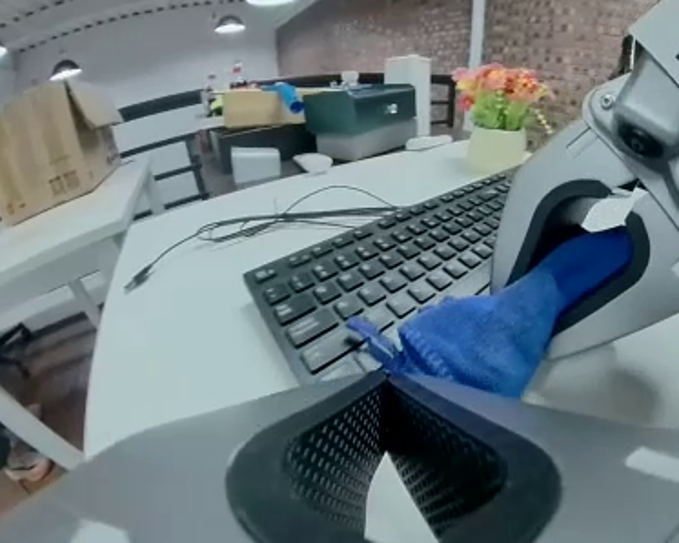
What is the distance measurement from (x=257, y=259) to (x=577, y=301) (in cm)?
26.0

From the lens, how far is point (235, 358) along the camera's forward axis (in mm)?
182

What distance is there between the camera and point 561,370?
0.136m

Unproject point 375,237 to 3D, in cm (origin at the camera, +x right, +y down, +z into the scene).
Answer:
(3.1, -2.9, 23.4)

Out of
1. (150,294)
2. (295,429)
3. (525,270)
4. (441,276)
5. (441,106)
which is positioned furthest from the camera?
(441,106)

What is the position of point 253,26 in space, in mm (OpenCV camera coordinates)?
(-1859, -4719, 4161)

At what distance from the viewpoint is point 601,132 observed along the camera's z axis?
0.232 feet

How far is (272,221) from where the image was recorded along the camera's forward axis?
0.319 metres

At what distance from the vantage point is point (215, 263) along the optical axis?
10.84 inches

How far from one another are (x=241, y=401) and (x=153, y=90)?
567.0 centimetres

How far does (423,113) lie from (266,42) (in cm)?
598.4

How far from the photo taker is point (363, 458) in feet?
0.286

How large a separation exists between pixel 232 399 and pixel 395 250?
0.520 ft

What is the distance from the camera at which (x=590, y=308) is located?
95 mm

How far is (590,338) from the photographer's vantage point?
96 millimetres

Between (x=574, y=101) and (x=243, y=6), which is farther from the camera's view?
(x=243, y=6)

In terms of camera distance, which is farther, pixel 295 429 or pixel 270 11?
pixel 270 11

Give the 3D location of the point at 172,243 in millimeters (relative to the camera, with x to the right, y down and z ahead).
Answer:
(-209, -31, 321)

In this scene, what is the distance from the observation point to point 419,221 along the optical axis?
0.826ft

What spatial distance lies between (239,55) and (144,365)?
20.314 ft

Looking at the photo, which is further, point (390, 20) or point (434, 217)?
point (390, 20)

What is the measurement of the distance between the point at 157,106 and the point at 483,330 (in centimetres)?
170.7

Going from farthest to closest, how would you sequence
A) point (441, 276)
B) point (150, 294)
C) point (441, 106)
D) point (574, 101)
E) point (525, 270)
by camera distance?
point (441, 106)
point (574, 101)
point (150, 294)
point (441, 276)
point (525, 270)
